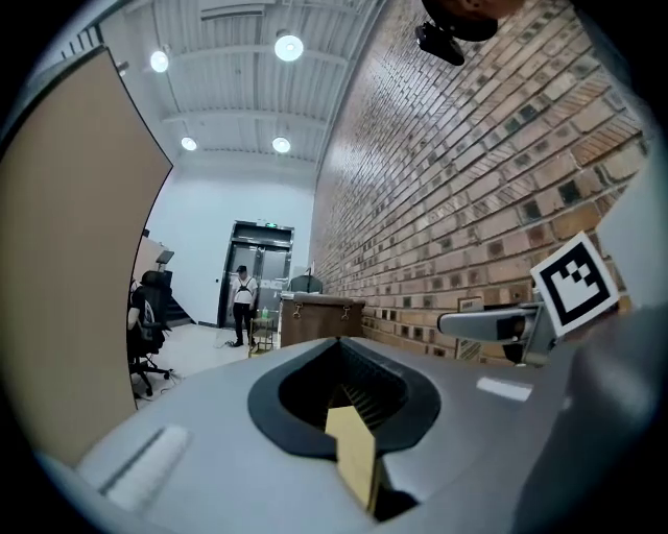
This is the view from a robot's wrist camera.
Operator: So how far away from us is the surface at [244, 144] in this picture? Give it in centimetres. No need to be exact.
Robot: 415 centimetres
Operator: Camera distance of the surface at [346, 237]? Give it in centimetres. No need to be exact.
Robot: 151 centimetres
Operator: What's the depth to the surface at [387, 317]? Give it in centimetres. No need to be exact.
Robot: 74 centimetres
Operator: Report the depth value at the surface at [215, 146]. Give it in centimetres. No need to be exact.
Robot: 394 centimetres
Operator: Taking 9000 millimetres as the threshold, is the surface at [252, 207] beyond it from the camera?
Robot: No
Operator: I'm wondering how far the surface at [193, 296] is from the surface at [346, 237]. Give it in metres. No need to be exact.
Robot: 4.60 metres
